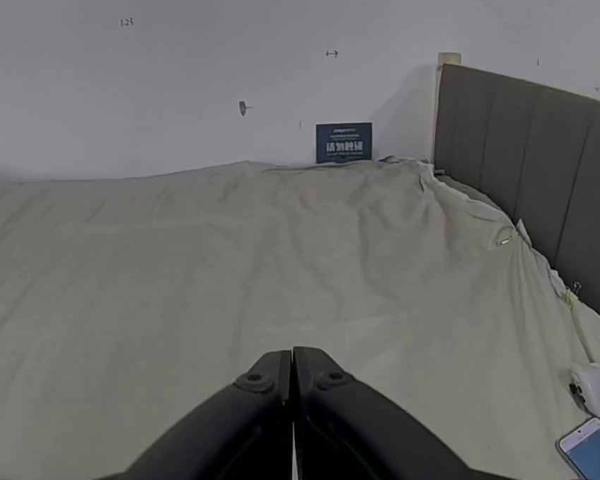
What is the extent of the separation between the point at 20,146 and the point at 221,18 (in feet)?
2.653

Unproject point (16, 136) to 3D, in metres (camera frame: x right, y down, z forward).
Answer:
(-0.960, -0.314, 1.107)

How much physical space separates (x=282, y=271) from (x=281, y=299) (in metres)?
0.072

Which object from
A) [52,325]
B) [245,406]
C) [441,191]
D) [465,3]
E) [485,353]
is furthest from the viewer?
[465,3]

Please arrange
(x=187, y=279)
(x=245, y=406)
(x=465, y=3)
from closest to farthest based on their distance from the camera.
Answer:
(x=245, y=406) → (x=187, y=279) → (x=465, y=3)

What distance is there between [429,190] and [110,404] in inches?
30.87

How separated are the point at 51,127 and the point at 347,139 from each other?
968 mm

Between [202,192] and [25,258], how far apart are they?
46.7cm

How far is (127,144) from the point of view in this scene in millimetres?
1165

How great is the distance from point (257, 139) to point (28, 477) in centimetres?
105.6

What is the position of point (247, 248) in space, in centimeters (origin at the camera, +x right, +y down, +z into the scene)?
(-9.6, 1.7, 74.5)

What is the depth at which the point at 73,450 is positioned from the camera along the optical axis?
0.373 metres

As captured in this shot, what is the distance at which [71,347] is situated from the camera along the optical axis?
0.508 m

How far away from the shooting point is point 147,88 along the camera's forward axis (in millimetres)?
1090

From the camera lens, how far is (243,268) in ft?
2.243

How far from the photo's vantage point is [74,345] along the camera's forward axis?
0.512 metres

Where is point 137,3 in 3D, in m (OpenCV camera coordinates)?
(-0.479, -0.669, 0.964)

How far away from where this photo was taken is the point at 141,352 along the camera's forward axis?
1.688 ft

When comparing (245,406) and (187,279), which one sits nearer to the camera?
(245,406)

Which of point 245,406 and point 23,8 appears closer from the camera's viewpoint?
point 245,406

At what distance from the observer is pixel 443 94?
1.037 meters

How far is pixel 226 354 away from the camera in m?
0.517

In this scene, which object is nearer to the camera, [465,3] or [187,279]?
[187,279]
